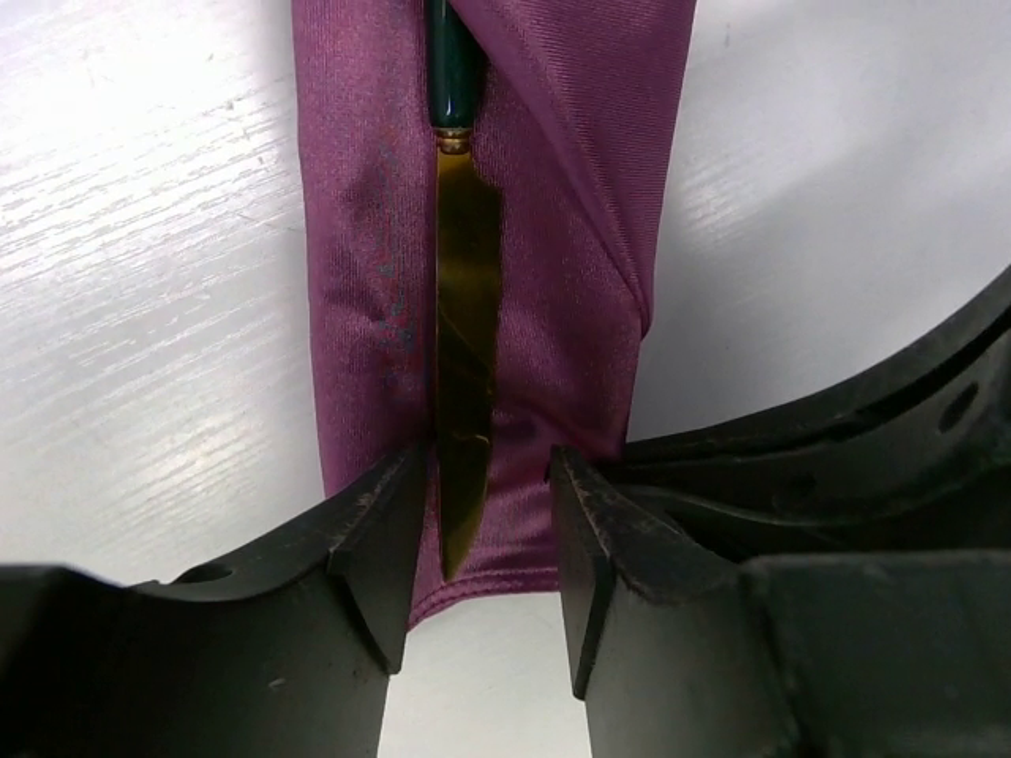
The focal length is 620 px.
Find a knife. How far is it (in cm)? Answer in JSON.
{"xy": [468, 204], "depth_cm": 13.9}
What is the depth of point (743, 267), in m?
0.17
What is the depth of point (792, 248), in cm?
17.2
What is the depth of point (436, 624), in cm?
19.2
